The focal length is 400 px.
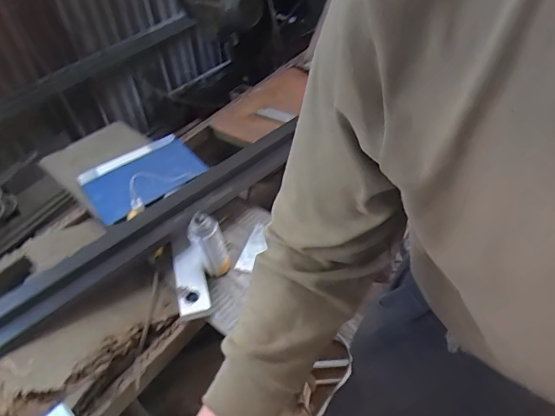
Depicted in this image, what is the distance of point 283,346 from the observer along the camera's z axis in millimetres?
401

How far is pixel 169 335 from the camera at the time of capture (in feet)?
2.604

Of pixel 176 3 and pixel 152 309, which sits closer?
pixel 152 309

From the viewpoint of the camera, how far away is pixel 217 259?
2.785 ft

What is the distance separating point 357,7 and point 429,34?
4.5cm

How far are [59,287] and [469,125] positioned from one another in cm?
78.5

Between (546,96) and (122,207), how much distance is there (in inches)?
35.78

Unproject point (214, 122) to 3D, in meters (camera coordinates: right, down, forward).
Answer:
(-0.211, -0.283, 1.327)

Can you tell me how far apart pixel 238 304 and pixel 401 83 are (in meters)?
0.654

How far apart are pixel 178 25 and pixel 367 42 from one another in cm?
230.4

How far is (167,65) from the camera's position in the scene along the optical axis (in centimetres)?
226.7

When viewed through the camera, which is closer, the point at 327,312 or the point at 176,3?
the point at 327,312

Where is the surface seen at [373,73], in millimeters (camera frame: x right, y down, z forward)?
(59, -83, 255)

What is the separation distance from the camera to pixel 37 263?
959 mm

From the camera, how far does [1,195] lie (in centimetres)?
142.1

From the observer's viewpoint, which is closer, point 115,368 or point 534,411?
point 534,411

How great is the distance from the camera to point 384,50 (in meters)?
0.248

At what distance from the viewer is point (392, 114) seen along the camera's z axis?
0.855ft

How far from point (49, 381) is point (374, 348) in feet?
1.781

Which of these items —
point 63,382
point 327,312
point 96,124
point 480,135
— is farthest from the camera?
point 96,124

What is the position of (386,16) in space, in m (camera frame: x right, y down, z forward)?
(0.062, -0.111, 0.239)

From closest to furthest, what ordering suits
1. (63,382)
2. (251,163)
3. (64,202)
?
(63,382) < (251,163) < (64,202)

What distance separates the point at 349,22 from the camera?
0.250 meters
